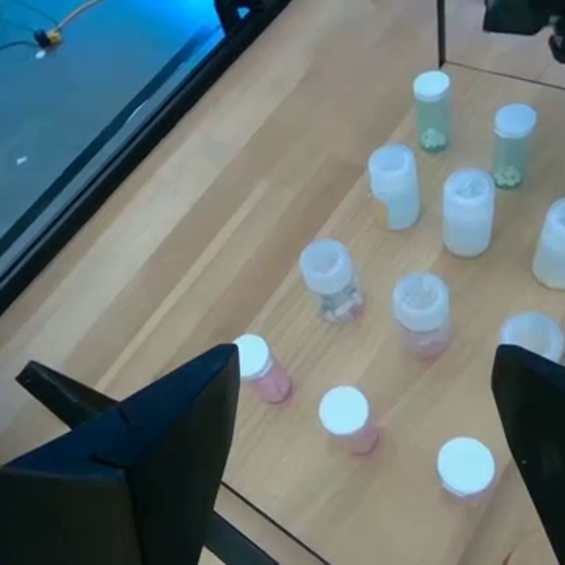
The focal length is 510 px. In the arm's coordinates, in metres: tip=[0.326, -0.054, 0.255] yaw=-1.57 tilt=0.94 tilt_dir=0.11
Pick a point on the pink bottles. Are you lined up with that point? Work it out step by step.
Pink bottles: pixel (347, 415)
Going straight down, the gripper lands at: (394, 526)
Error right in the picture ≈ -0.019 m
Error up in the picture ≈ 0.045 m
Picture right, in the arm's axes = (cos(yaw), sin(yaw)) = (cos(-1.57), sin(-1.57)) = (0.001, -1.000)
Picture up, in the arm's axes = (-sin(yaw), cos(yaw)) = (1.000, 0.001)
Move = error right · picture right + error up · picture up = -0.019 · (0.001, -1.000) + 0.045 · (1.000, 0.001) = (0.045, 0.019) m
Target = tip + move = (0.326, -0.054) + (0.045, 0.019) = (0.371, -0.035) m
Distance to move = √(0.045² + 0.019²) = 0.049 m
Lined up (within 0.02 m)? 0.049 ≥ 0.02, so no
